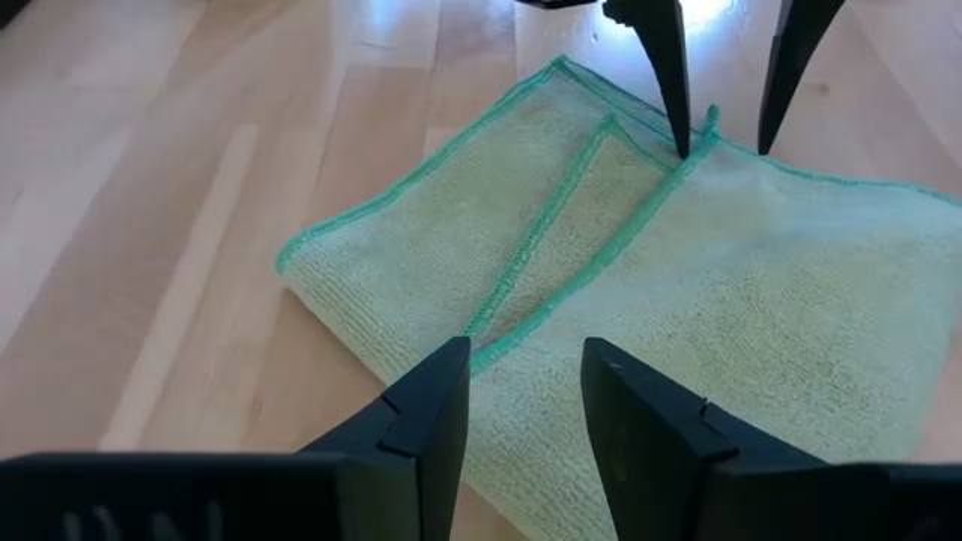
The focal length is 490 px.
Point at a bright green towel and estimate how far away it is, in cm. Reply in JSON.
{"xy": [762, 272], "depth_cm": 20.8}
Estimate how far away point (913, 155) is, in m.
0.258
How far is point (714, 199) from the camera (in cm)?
23.2
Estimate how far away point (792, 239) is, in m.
0.217
